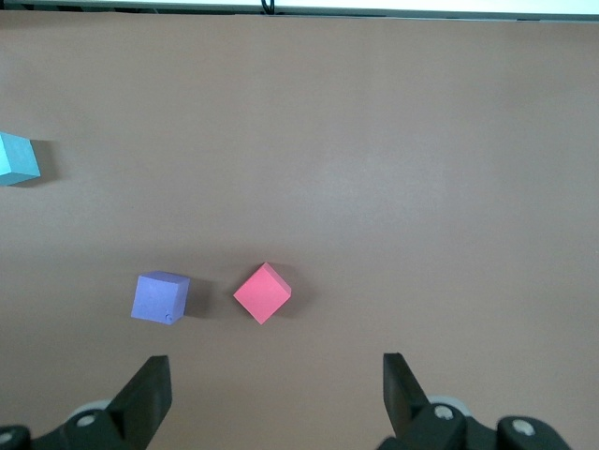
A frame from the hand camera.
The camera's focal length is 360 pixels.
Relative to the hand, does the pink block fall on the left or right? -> left
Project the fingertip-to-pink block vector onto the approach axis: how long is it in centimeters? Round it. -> 35 cm
